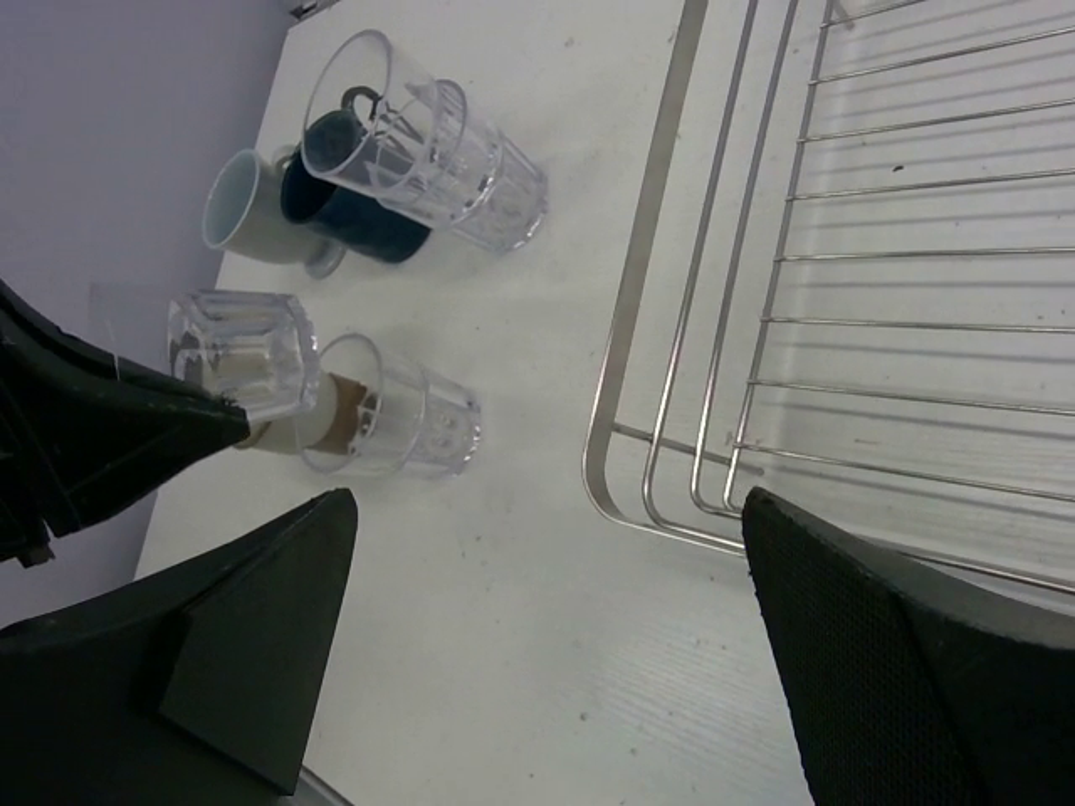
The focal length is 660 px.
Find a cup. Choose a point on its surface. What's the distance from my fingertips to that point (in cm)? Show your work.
Where the fingertips would meet: pixel (544, 493), depth ≈ 14.9 cm
Cup: pixel (397, 135), depth ≈ 35.0 cm
Ahead = object depth − fingertip depth = 35.0 − 14.9 = 20.1 cm
Right of the fingertips ≈ -8.0 cm
Down from the fingertips ≈ -16.6 cm
Total distance = √(ahead² + right² + down²) = √(20.1² + (-8.0)² + (-16.6)²) = 27.3 cm
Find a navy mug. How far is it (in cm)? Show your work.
Location: (338, 214)
Edges: (282, 179), (411, 256)
Apparent size = √((411 − 282)² + (256 − 179)²) = 150 px
Actual size ≈ 11.1 cm
Depth = focal length × actual size / apparent size = 660 × 11.1 / 150 = 48.8 cm
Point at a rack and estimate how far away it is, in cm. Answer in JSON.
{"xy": [857, 318], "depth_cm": 29.9}
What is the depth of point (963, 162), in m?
0.285
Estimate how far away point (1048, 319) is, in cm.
25.3
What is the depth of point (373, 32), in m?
0.345
